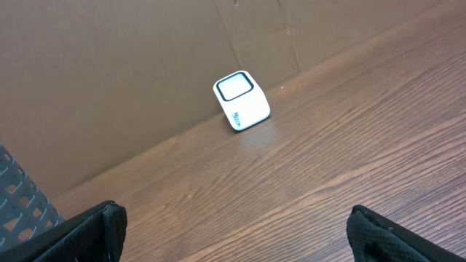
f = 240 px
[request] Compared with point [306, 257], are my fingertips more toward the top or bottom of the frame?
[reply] The fingertips are nearer the top of the frame than point [306, 257].
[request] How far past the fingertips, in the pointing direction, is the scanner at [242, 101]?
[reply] 0.39 m or so.
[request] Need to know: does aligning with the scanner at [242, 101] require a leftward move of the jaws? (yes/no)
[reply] no
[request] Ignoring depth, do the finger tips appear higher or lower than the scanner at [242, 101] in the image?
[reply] In the image, the finger tips appear lower than the scanner at [242, 101].
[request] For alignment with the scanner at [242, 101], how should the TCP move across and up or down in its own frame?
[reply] Shift 0.02 m right and 0.09 m down.
